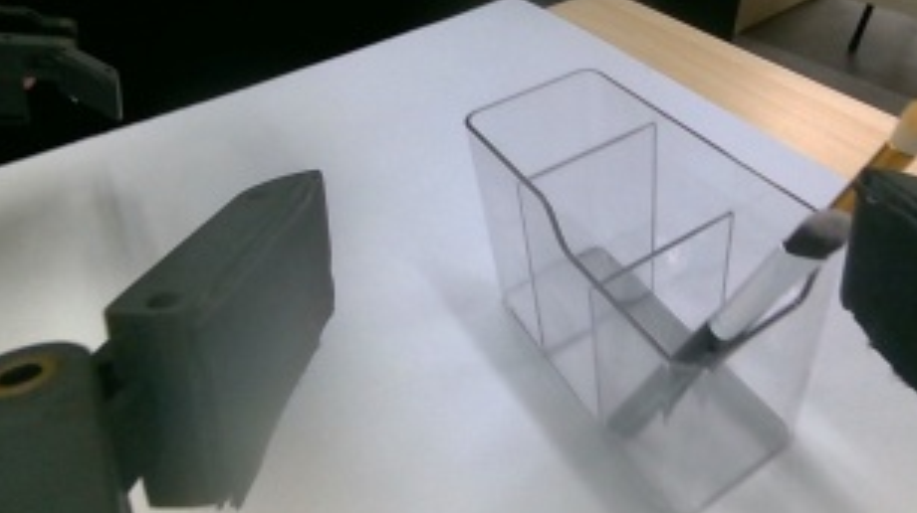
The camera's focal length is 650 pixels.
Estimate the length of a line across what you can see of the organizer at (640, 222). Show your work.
Real size: about 15.3 cm
Edges: (529, 91), (790, 429)
Apparent size = sqrt((790 - 529)^2 + (429 - 91)^2) = 427 px
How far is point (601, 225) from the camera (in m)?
0.25
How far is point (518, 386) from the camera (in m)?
0.26
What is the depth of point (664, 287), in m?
0.22
